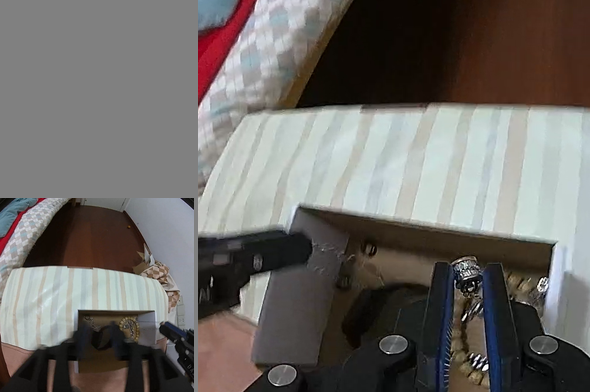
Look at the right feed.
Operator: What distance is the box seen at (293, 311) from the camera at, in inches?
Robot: ~9.9in
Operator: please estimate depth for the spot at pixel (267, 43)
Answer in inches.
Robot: ~20.0in
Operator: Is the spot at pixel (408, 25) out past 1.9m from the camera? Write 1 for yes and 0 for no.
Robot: 0
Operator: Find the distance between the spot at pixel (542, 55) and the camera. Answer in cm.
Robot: ~81.8cm
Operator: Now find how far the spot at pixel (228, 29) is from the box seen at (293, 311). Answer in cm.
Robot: ~50.2cm
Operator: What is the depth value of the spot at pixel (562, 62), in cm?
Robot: ~78.3cm
